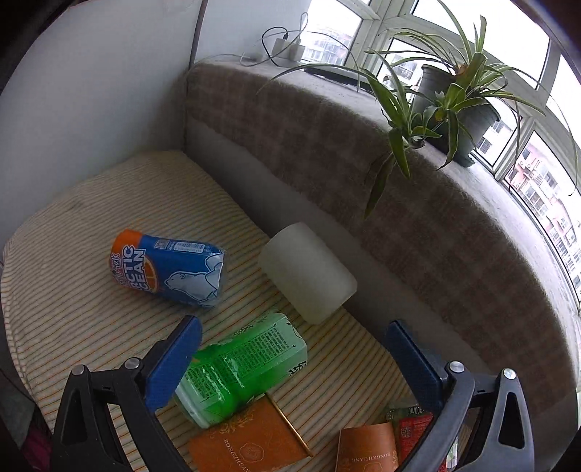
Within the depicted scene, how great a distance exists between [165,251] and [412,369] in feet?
0.669

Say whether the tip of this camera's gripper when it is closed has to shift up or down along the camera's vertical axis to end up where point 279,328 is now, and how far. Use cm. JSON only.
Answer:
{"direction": "down", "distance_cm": 2.3}

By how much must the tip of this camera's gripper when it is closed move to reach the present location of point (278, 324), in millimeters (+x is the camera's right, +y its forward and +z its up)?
(-12, 36, -20)

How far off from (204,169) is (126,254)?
0.337 metres

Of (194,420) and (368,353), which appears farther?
(368,353)

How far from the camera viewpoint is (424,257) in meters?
0.207

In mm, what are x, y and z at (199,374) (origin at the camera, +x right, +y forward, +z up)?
(-62, 124, -83)

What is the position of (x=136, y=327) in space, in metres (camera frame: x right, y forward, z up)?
(-0.163, 0.182, -0.080)

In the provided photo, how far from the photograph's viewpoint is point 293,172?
0.921 feet

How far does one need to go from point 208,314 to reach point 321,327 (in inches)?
5.10

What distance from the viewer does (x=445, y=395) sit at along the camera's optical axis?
51 millimetres

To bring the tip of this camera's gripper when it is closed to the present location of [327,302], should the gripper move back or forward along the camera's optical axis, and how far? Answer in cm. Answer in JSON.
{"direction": "forward", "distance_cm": 8.0}

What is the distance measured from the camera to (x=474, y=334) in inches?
7.46

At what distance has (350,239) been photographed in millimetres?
268

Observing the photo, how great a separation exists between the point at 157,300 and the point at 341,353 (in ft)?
0.709

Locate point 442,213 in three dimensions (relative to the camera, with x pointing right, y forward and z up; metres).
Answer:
(0.141, 0.174, 0.035)

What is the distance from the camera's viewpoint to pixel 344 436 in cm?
14.5

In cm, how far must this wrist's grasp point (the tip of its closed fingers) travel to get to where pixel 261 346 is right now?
4.6

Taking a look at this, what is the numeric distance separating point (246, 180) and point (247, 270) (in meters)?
0.169

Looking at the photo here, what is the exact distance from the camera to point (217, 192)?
338 millimetres

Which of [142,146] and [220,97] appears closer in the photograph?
[220,97]

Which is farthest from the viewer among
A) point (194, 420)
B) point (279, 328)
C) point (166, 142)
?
point (166, 142)

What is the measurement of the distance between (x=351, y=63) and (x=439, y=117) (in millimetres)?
837

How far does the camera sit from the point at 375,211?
226 mm

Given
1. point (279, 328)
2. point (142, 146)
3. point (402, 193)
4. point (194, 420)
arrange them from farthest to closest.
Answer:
point (142, 146) → point (402, 193) → point (279, 328) → point (194, 420)

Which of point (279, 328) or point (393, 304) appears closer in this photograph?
point (279, 328)

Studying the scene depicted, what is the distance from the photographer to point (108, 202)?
26.4 cm
